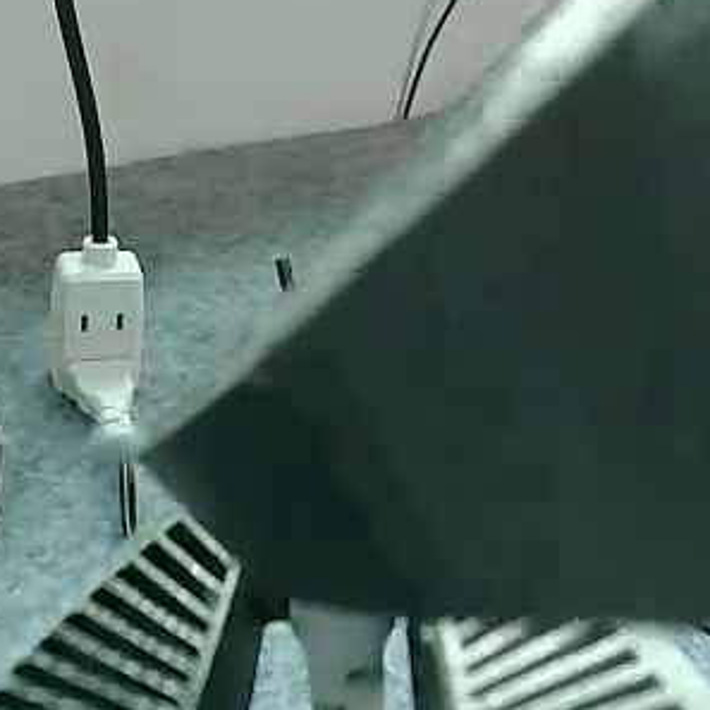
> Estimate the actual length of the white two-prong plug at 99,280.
5.9 centimeters
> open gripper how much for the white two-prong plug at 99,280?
3.0 centimeters
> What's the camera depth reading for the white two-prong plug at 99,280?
36.3 centimeters
